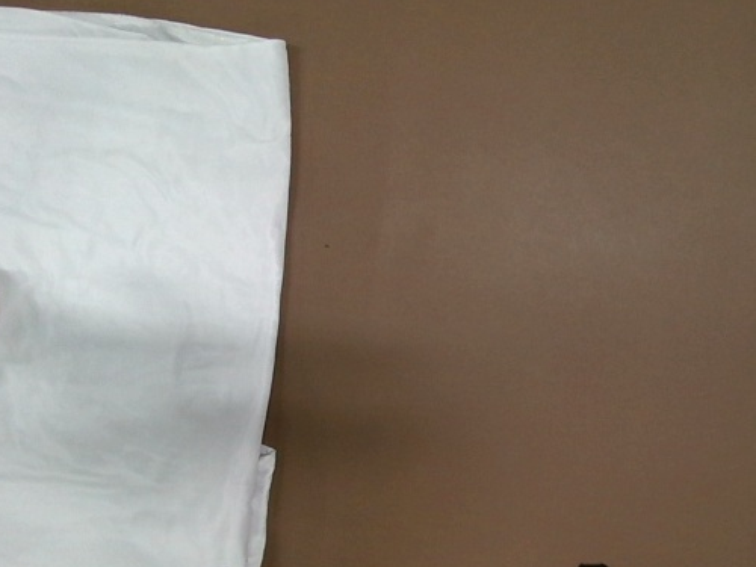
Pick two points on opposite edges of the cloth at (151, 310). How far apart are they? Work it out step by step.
True span ~ 29.4 cm
Edge pixels: (0, 303), (277, 317)
Span in the image = sqrt((277 - 0)**2 + (317 - 303)**2) = 277 px
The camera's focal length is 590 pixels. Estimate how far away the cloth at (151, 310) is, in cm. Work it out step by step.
Depth = focal length * true span / span in the image = 590 * 29.4 / 277 = 62.6 cm
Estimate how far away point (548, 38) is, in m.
0.568
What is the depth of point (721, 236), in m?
0.588
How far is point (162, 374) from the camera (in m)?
0.622
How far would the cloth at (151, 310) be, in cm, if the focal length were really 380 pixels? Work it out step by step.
Depth = focal length * true span / span in the image = 380 * 29.4 / 277 = 40.3 cm
